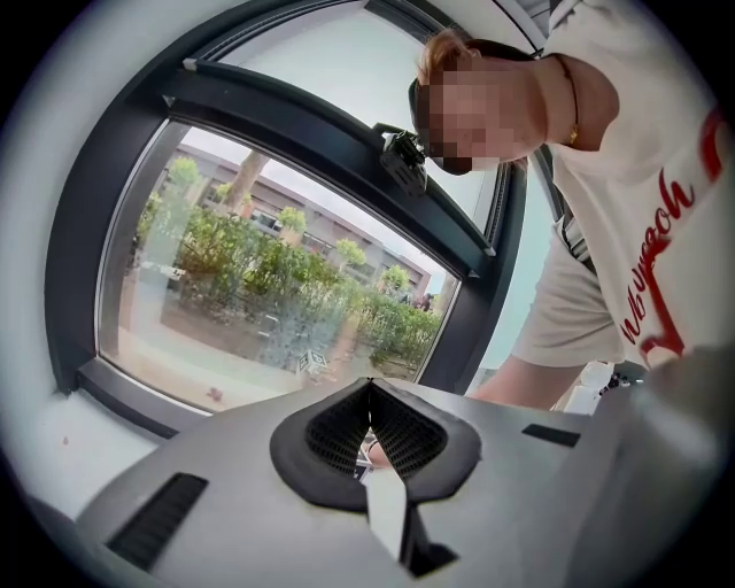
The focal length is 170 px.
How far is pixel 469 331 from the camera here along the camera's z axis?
42.5 centimetres

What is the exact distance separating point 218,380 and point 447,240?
0.71m

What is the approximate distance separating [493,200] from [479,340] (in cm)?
42.2

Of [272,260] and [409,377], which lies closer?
[272,260]

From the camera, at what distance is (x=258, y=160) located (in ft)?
0.86

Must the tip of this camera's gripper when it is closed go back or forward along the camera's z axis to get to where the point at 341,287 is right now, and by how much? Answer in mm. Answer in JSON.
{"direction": "forward", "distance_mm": 280}

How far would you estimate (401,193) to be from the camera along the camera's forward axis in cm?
29.3

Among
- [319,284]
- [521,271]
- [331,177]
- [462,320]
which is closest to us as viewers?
[331,177]

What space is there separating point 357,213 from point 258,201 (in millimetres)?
207

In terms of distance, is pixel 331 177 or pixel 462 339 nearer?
pixel 331 177

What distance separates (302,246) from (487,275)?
1.562 ft

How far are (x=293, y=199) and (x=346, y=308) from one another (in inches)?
10.40

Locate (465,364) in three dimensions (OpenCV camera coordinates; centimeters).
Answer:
(25.2, 19.4, 40.1)

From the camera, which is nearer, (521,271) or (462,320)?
(462,320)

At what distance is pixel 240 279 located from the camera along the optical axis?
31.2 cm

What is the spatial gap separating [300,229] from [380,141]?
0.738 ft

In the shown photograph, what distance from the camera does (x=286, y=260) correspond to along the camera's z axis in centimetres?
33.6

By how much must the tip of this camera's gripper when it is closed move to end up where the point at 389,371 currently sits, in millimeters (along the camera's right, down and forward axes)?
(54, 188, 378)

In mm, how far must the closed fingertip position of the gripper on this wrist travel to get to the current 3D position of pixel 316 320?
304

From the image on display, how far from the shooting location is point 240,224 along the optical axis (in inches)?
11.27

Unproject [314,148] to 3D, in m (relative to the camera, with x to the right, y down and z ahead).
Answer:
(-0.086, -0.223, 0.222)

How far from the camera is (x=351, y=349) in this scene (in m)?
0.43

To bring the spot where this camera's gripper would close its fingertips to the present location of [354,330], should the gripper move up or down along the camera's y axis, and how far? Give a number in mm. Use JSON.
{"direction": "down", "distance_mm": 45}

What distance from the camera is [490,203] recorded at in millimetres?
440

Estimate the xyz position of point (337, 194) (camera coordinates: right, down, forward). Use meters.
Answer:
(-0.067, -0.200, 0.332)

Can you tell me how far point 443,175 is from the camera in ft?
1.31

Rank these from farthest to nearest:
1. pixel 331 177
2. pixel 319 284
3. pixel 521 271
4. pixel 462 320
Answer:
pixel 521 271
pixel 462 320
pixel 319 284
pixel 331 177
